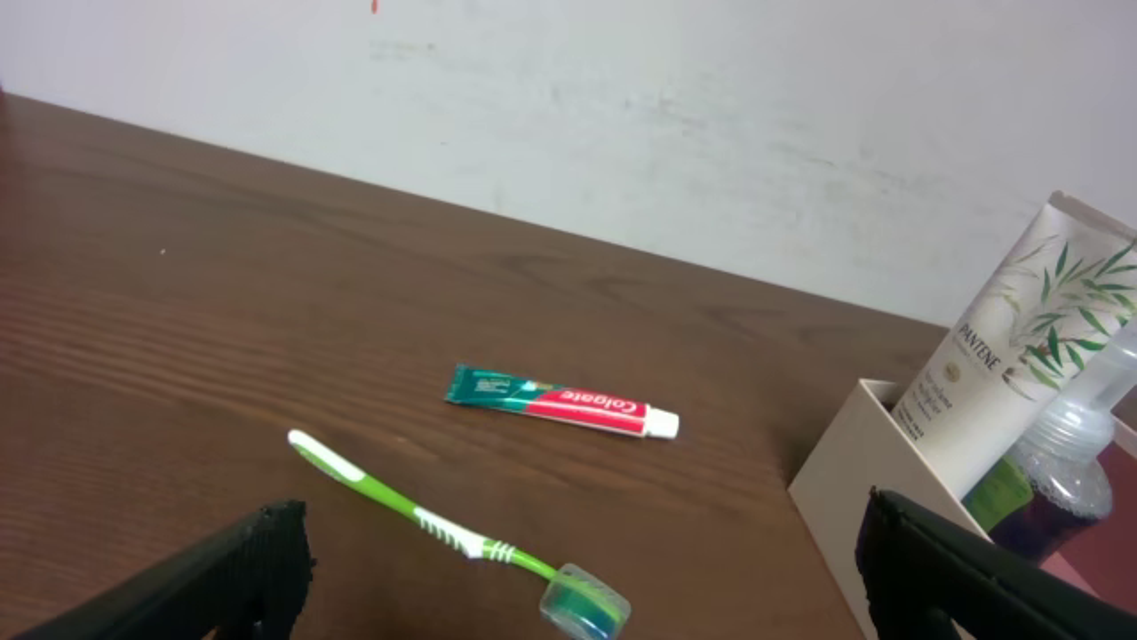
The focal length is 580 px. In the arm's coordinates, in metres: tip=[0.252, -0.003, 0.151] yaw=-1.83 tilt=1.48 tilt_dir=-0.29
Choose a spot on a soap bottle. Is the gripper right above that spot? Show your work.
Soap bottle: pixel (1040, 496)
Spot straight below the gripper: below the picture
Gap right in the picture: about 0.240 m
Gap up in the picture: about 0.116 m
Picture right, in the arm's axes = (cos(yaw), sin(yaw)) = (cos(-1.83), sin(-1.83)) = (-0.256, -0.967)
Picture up, in the arm's axes = (-sin(yaw), cos(yaw)) = (0.967, -0.256)
Move = gap right * picture right + gap up * picture up = 0.240 * (-0.256, -0.967) + 0.116 * (0.967, -0.256) = (0.051, -0.262) m
Goal = tip + move = (0.252, -0.003) + (0.051, -0.262) = (0.303, -0.265) m
Distance to move = sqrt(0.051^2 + (-0.262)^2) = 0.267 m
Lined up (within 0.02 m)? 0.267 >= 0.02, so no
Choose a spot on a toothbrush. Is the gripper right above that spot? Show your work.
Toothbrush: pixel (587, 607)
Spot straight below the gripper: below the picture
Gap right in the picture: about 0.050 m
Gap up in the picture: about 0.086 m
Picture right, in the arm's axes = (cos(yaw), sin(yaw)) = (cos(-1.83), sin(-1.83)) = (-0.256, -0.967)
Picture up, in the arm's axes = (-sin(yaw), cos(yaw)) = (0.967, -0.256)
Move = gap right * picture right + gap up * picture up = 0.050 * (-0.256, -0.967) + 0.086 * (0.967, -0.256) = (0.070, -0.070) m
Goal = tip + move = (0.252, -0.003) + (0.070, -0.070) = (0.322, -0.073) m
Distance to move = sqrt(0.070^2 + (-0.070)^2) = 0.099 m
Lined up (within 0.02 m)? 0.099 >= 0.02, so no
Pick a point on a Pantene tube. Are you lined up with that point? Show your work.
Pantene tube: pixel (1043, 317)
Spot straight below the gripper: below the picture
Gap right in the picture: about 0.202 m
Gap up in the picture: about 0.140 m
Picture right, in the arm's axes = (cos(yaw), sin(yaw)) = (cos(-1.83), sin(-1.83)) = (-0.256, -0.967)
Picture up, in the arm's axes = (-sin(yaw), cos(yaw)) = (0.967, -0.256)
Move = gap right * picture right + gap up * picture up = 0.202 * (-0.256, -0.967) + 0.140 * (0.967, -0.256) = (0.084, -0.231) m
Goal = tip + move = (0.252, -0.003) + (0.084, -0.231) = (0.336, -0.234) m
Distance to move = sqrt(0.084^2 + (-0.231)^2) = 0.246 m
Lined up (within 0.02 m)? 0.246 >= 0.02, so no
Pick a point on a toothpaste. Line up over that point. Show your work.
Toothpaste: pixel (491, 390)
Spot straight below the gripper: below the picture
Gap right in the picture: about -0.009 m
Gap up in the picture: about 0.222 m
Picture right, in the arm's axes = (cos(yaw), sin(yaw)) = (cos(-1.83), sin(-1.83)) = (-0.256, -0.967)
Picture up, in the arm's axes = (-sin(yaw), cos(yaw)) = (0.967, -0.256)
Move = gap right * picture right + gap up * picture up = -0.009 * (-0.256, -0.967) + 0.222 * (0.967, -0.256) = (0.217, -0.048) m
Goal = tip + move = (0.252, -0.003) + (0.217, -0.048) = (0.469, -0.051) m
Distance to move = sqrt(0.217^2 + (-0.048)^2) = 0.222 m
Lined up already (within 0.02 m)? 0.222 >= 0.02, so no
